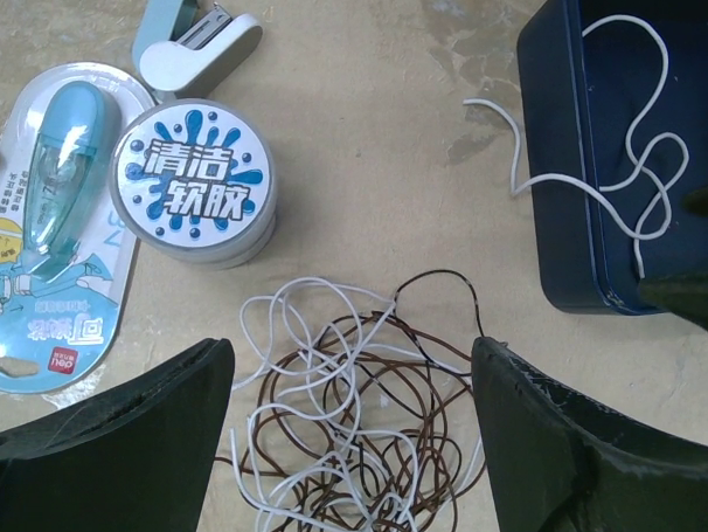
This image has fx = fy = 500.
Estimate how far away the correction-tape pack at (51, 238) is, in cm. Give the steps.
Actual size ~ 16.9 cm
Opposite edges: (2, 389), (109, 67)
Apparent size = sqrt((109 - 2)**2 + (389 - 67)**2) = 339 px
Distance = focal length * actual size / apparent size = 500 * 16.9 / 339 = 24.9 cm
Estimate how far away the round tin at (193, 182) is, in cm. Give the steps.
Actual size ~ 6.2 cm
Opposite edges: (113, 178), (276, 187)
Apparent size = sqrt((276 - 113)**2 + (187 - 178)**2) = 163 px
Distance = focal length * actual size / apparent size = 500 * 6.2 / 163 = 19.0 cm
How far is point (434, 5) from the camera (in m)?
0.299
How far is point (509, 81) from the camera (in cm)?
30.4
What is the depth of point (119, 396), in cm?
9.4
